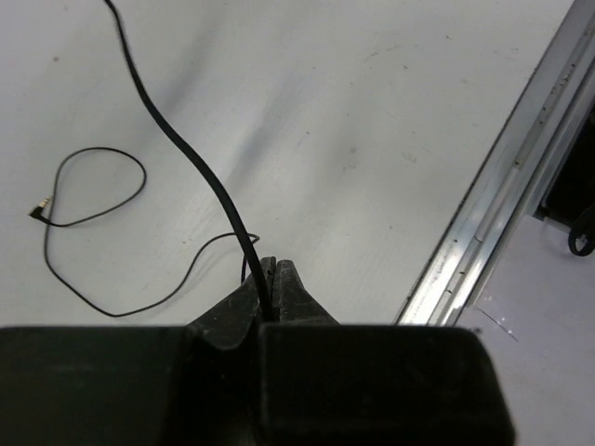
Input: Report the depth value at pixel column 141, row 29. (Unit: cm)
Output: Measured from the camera, pixel column 141, row 29 is 42.5 cm away.
Input: Is it pixel column 114, row 316 or pixel column 58, row 145 that's closer to the camera?
Output: Looking at pixel column 114, row 316 and pixel column 58, row 145, the camera sits closer to pixel column 114, row 316.
Input: how far is pixel column 268, row 194 from pixel column 141, row 29 in real life
(Unit: cm)
Output: The direct distance between pixel column 141, row 29 and pixel column 268, row 194 works out to 26.5 cm.
Input: What is the direct line distance between pixel column 578, row 366 and pixel column 291, row 172? (Unit: cm)
Output: Between pixel column 578, row 366 and pixel column 291, row 172, the distance is 27.9 cm.
Input: Compute the depth of pixel column 578, row 366 in camera coordinates. (Unit: cm)
Output: Pixel column 578, row 366 sits 27.3 cm from the camera.
Input: What's the distance from my viewpoint to pixel column 291, row 172? (Unit: cm)
Output: Along the camera's viewing axis, pixel column 291, row 172 is 35.1 cm out.
Input: I'd like the distance from the camera to pixel column 268, row 194. (Unit: cm)
Output: As far as I can tell, pixel column 268, row 194 is 34.9 cm from the camera.
Input: Depth estimate for pixel column 148, row 230, please. (Unit: cm)
Output: The depth of pixel column 148, row 230 is 36.2 cm.
